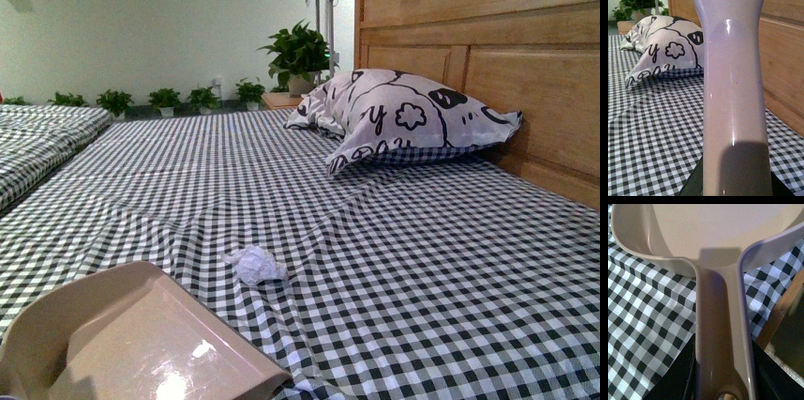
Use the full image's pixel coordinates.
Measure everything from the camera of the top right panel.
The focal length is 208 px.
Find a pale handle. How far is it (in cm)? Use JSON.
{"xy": [734, 64], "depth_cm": 8.2}
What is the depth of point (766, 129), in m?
0.078
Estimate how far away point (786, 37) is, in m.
0.513
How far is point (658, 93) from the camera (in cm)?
70.5
